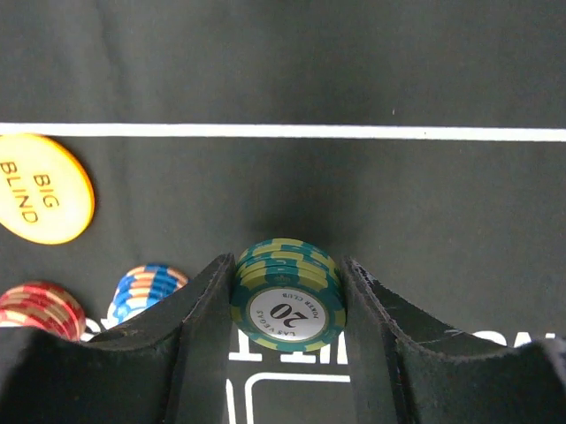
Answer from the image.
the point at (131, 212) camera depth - 16.7 cm
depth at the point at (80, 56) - 14.4 cm
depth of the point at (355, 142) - 14.9 cm
